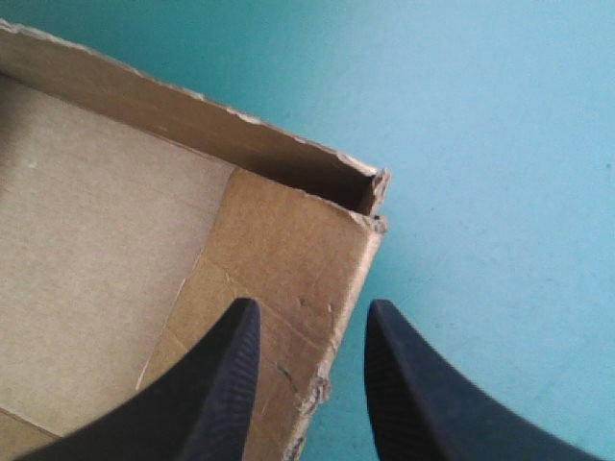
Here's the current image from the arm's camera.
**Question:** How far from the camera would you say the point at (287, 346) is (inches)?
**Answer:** About 6.6 in.

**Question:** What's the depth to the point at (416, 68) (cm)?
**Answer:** I'd say 26.2 cm.

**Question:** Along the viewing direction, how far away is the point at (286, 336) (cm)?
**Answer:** 16.8 cm, roughly.

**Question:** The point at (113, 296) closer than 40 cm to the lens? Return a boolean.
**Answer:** True

